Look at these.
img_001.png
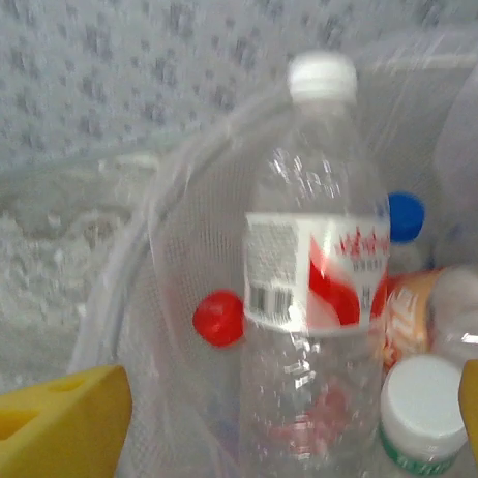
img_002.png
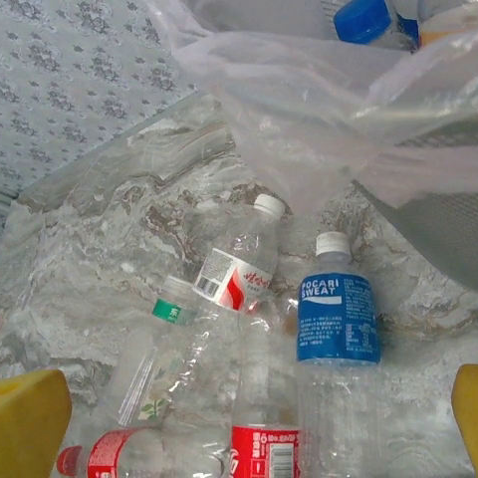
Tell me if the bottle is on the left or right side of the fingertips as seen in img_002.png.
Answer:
right
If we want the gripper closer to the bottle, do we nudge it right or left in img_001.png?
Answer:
right
